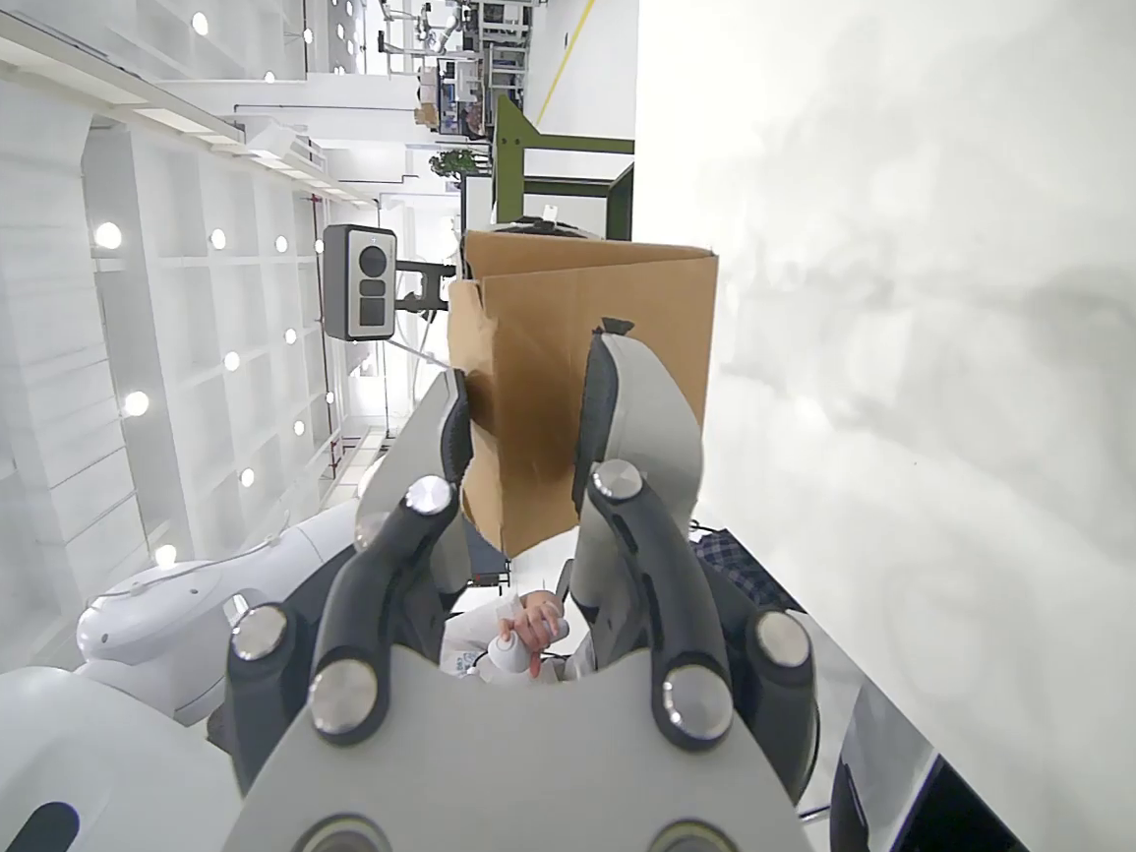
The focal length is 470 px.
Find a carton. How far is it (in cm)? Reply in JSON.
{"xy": [537, 305], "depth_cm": 12.5}
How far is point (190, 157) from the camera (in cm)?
442.4
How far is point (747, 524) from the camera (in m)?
0.399
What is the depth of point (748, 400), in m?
0.390
